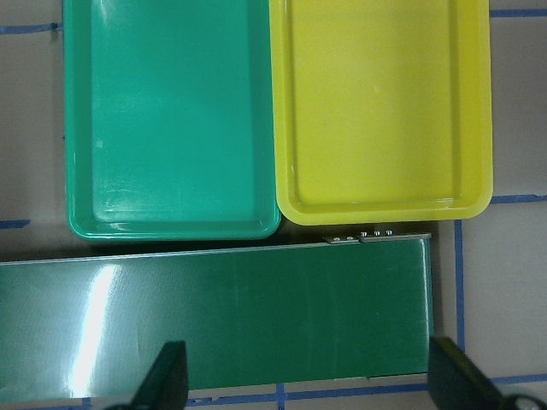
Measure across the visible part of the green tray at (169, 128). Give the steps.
Physical span ~ 24.5 cm
Edge pixels: (65, 120), (271, 117)
Span in pixels = sqrt((271 - 65)**2 + (120 - 117)**2) = 206 px
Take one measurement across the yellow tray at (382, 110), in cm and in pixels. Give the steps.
Physical span ~ 26.3 cm
Edge pixels: (274, 112), (490, 106)
Span in pixels = sqrt((490 - 274)**2 + (112 - 106)**2) = 216 px
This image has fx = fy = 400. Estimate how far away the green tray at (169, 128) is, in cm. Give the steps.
Distance = focal length * physical span / span in pixels = 400 * 24.5 / 206 = 47.6 cm
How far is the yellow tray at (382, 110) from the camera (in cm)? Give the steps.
Distance = focal length * physical span / span in pixels = 400 * 26.3 / 216 = 48.7 cm
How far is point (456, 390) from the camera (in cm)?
12.3
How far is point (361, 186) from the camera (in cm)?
50.7
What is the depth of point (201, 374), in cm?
43.4
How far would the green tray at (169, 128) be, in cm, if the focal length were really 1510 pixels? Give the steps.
Distance = focal length * physical span / span in pixels = 1510 * 24.5 / 206 = 179.6 cm
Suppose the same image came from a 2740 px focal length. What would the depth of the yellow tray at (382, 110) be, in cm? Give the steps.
Distance = focal length * physical span / span in pixels = 2740 * 26.3 / 216 = 333.6 cm
